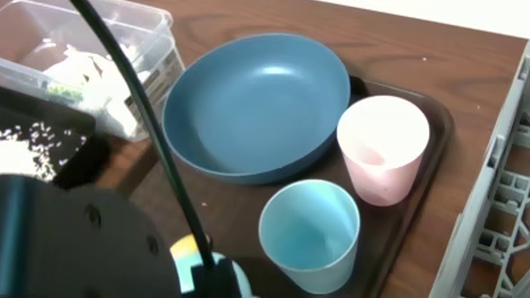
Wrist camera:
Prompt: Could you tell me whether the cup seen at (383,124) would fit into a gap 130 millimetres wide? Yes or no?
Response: yes

